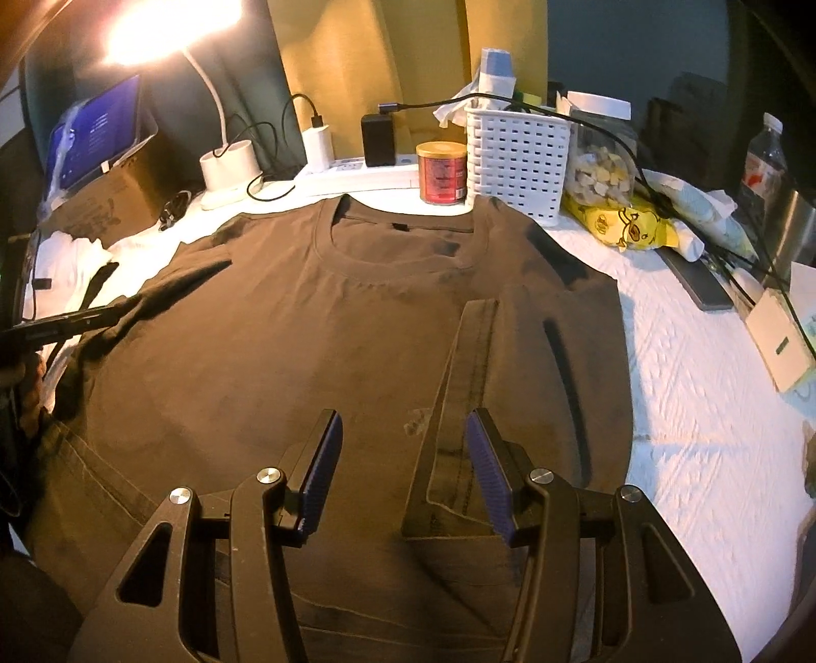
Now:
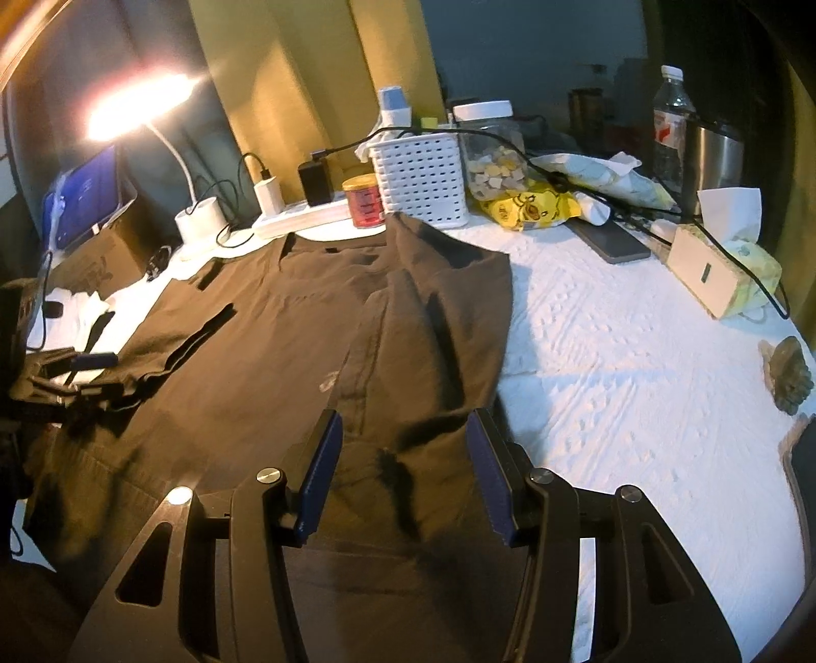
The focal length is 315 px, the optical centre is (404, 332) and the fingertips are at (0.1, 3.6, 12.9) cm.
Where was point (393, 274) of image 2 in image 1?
[510, 289]
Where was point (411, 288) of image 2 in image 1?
[529, 312]
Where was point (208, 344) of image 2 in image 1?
[237, 331]
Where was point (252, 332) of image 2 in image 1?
[300, 323]
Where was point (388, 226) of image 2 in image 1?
[479, 212]
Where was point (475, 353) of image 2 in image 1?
[607, 414]
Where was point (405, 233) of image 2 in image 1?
[509, 229]
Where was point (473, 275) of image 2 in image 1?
[589, 303]
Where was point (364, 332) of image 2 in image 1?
[466, 359]
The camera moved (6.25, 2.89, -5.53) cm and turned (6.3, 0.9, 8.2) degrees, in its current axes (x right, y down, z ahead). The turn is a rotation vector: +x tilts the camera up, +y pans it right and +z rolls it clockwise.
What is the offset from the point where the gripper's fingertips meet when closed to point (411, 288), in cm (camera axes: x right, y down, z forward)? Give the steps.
Same point in image 1: (529, 312)
Lens distortion: small
Without the rotation = (529, 312) rotated by (-6.3, -0.9, -8.2) degrees = (521, 329)
Disparity in x = 521 − 411 = 110 px
Pixels from centre = 521 − 404 = 117 px
Depth = (focal length × move right − pixels from centre × move ahead) ÷ disparity = (315 × 6.25 − 117 × (-5.53)) ÷ 110 = (1968.75 − (-647.01)) ÷ 110 = 2615.76 ÷ 110 = 23.8 cm
Right of the camera = (x − centre x) × depth ÷ focal length = (411 − 404) × 23.8 ÷ 315 = 0.5 cm
Down from the camera = (y − centre y) × depth ÷ focal length = (288 − 332) × 23.8 ÷ 315 = -3.3 cm
From the fingertips = (right, down, depth) − fingertips = (0.5, -3.3, 23.8) − (0.1, 3.6, 12.9) = (0.4, -6.9, 10.9) cm
Between the fingers? no
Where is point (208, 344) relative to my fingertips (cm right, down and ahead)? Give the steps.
Same point in image 1: (237, 331)
Lens distortion: noticeable, but triangulation still works here
Without the rotation = (237, 331) rotated by (-6.3, -0.9, -8.2) degrees = (233, 391)
Disparity in y = 391 − 344 = 47 px
Pixels from centre = 391 − 332 = 59 px
Depth = (focal length × move down − pixels from centre × move ahead) ÷ disparity = (315 × 2.89 − 59 × (-5.53)) ÷ 47 = (910.35 − (-326.27)) ÷ 47 = 1236.62 ÷ 47 = 26.3 cm
Right of the camera ≈ -19.0 cm
Down from the camera ≈ 1.2 cm
From the fingertips = (right, down, depth) − fingertips = (-19.0, 1.2, 26.3) − (0.1, 3.6, 12.9) = (-19.1, -2.4, 13.4) cm
Between the fingers? no
